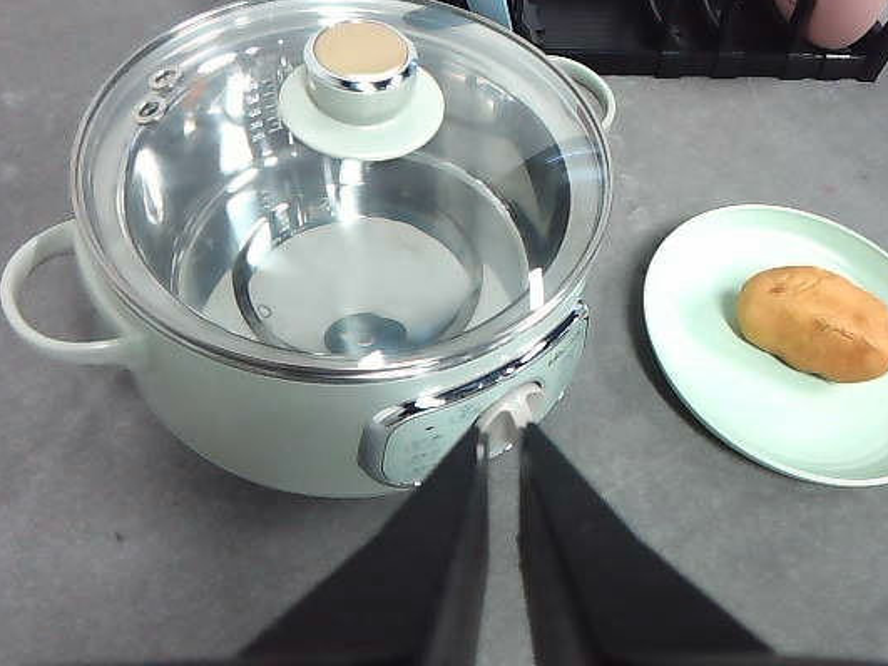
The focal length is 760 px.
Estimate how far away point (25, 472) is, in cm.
38.4
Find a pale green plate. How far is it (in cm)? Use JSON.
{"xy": [868, 432], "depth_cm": 45.9}
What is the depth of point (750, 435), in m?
0.445
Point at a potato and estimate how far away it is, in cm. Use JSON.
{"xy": [805, 315], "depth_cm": 44.8}
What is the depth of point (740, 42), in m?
0.675
